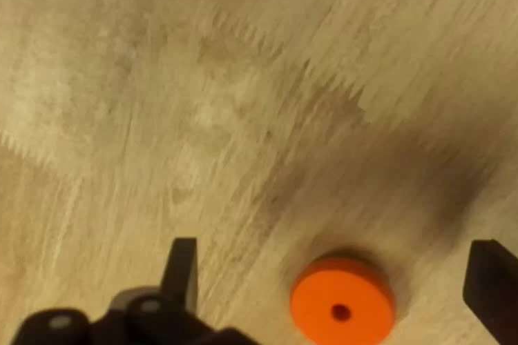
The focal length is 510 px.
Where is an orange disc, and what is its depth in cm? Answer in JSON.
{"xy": [342, 298], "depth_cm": 17.7}
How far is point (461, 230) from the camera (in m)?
0.169
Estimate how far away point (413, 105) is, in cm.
15.7
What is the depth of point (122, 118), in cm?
18.3
